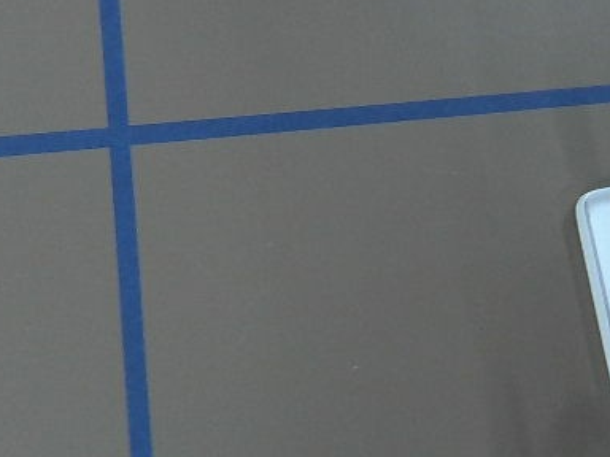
| d(the surface at <471, 270>, the surface at <302, 373>) | 10.1 centimeters. |
| d(the surface at <424, 129>, the surface at <189, 321>) | 15.4 centimeters. |
| d(the surface at <332, 354>, the surface at <393, 61>) | 15.6 centimeters. |
| estimated depth of the surface at <132, 186> | 37.0 centimeters. |
| the surface at <393, 61> z-depth | 38.6 centimeters. |
| lens-to-surface at <189, 321> distance | 36.7 centimeters. |
| the surface at <332, 354> range from camera | 37.2 centimeters. |
